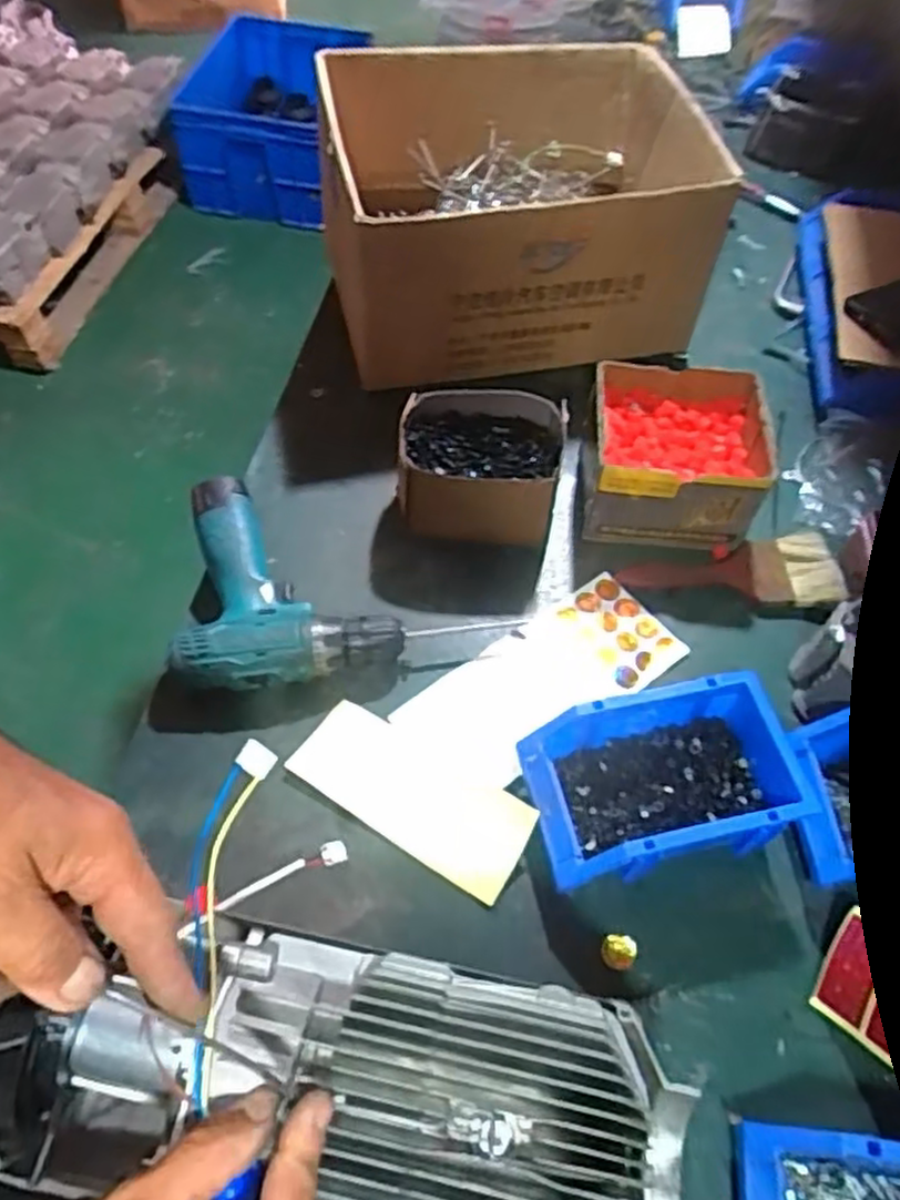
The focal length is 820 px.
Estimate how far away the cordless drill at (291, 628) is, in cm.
70.3
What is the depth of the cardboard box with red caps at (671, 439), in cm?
75.7
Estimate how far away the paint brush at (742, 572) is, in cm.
73.8
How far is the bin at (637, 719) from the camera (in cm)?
59.7
